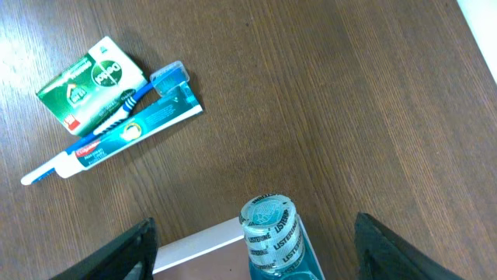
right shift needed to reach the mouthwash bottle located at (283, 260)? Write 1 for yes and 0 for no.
1

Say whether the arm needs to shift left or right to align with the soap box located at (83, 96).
Left

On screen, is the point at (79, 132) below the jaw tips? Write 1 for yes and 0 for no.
0

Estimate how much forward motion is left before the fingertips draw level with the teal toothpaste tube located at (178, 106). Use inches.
6.8 in

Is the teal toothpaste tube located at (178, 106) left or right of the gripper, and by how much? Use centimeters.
6.9 cm left

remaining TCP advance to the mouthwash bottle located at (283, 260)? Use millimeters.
21 mm

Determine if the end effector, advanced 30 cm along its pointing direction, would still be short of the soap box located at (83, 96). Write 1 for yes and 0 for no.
0

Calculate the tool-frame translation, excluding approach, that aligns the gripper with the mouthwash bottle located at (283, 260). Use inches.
0.8 in right, 1.6 in down

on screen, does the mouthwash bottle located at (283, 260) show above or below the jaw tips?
Below

